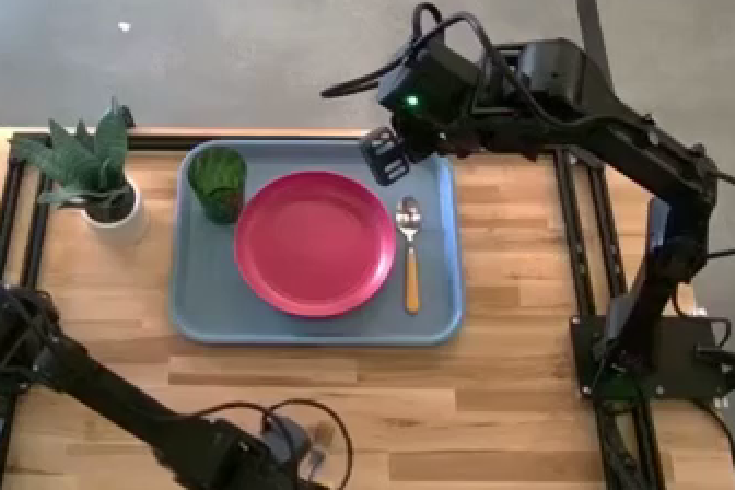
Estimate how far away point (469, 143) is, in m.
0.64
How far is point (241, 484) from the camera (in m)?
0.74
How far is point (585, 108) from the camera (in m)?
0.55
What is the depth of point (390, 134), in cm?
70.3
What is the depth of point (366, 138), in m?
0.70
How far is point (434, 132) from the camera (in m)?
0.69
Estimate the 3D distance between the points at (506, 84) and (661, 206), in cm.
20.0
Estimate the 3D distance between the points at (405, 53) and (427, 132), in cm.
11.6
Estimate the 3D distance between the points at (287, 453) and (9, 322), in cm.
36.0
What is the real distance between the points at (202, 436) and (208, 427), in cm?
1.1
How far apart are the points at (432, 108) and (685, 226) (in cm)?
27.2
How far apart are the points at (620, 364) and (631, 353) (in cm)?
4.3
